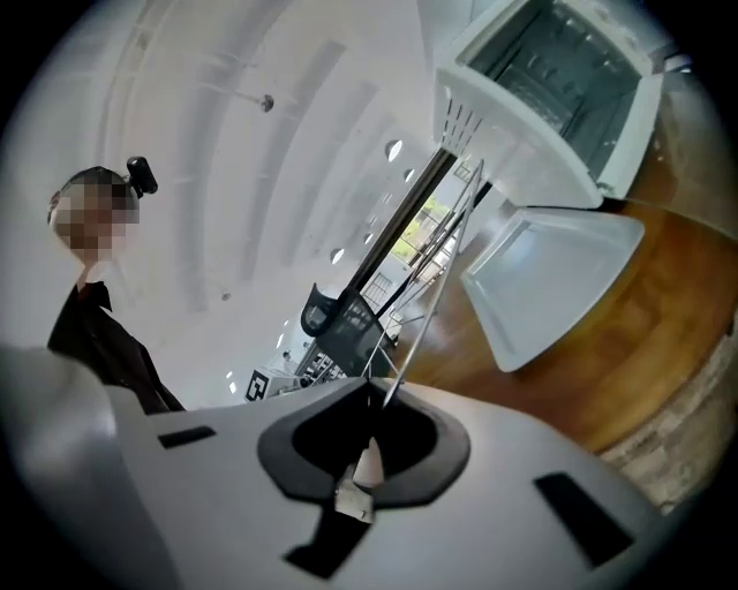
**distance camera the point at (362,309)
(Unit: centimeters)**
72.1 cm

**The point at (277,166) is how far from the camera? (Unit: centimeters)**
262.3 cm

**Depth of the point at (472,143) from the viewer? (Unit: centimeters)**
19.8 cm

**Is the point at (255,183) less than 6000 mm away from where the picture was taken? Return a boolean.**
True

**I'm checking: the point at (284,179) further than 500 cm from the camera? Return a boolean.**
False

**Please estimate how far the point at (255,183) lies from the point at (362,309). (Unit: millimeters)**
3361 mm

